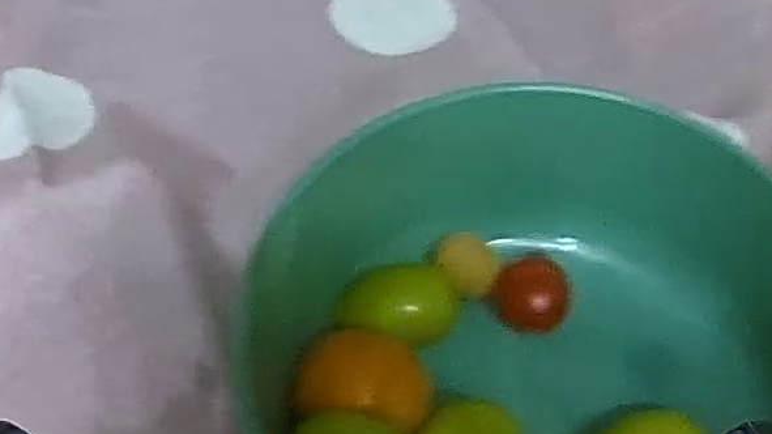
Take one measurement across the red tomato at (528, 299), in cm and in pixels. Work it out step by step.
True size ≈ 3.0 cm
Opposite edges: (514, 329), (549, 259)
Size in pixels = sqrt((549 - 514)^2 + (329 - 259)^2) = 78 px
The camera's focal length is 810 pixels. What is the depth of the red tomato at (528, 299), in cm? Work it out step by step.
Depth = focal length * true size / size in pixels = 810 * 3.0 / 78 = 31.2 cm
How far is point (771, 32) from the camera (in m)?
0.481
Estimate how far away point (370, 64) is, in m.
0.413
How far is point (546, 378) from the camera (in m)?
0.301
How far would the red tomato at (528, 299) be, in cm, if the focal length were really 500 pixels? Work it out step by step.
Depth = focal length * true size / size in pixels = 500 * 3.0 / 78 = 19.2 cm
